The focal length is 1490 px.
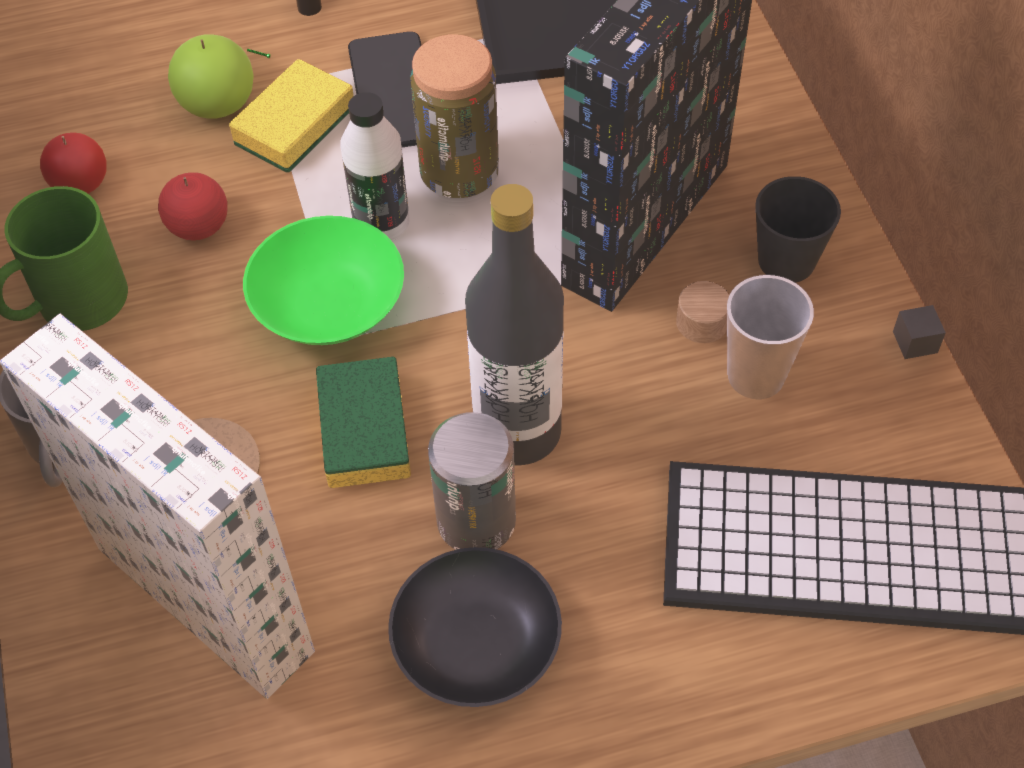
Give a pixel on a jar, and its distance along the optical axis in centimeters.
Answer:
(455,115), 134.4 centimeters

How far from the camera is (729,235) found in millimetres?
1415

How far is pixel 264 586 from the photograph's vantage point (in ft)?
3.44

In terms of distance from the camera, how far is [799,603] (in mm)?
1185

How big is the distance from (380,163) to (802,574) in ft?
1.68

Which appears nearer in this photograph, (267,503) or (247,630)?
(267,503)

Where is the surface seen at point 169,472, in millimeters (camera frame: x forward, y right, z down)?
(958, -220, 57)

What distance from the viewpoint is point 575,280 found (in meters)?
1.36

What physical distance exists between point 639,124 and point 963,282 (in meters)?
0.52

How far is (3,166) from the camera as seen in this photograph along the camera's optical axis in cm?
147.9

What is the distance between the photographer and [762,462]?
1.27 m

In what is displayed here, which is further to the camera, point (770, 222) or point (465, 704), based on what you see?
point (770, 222)

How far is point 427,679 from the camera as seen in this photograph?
45.41 inches

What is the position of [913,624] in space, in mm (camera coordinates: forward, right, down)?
(1184, 319, 191)

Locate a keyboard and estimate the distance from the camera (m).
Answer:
(845,547), 1.209 m

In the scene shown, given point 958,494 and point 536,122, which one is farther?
point 536,122

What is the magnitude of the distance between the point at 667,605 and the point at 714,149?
1.480 ft

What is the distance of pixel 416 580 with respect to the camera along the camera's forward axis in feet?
3.90

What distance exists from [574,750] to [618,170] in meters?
0.46
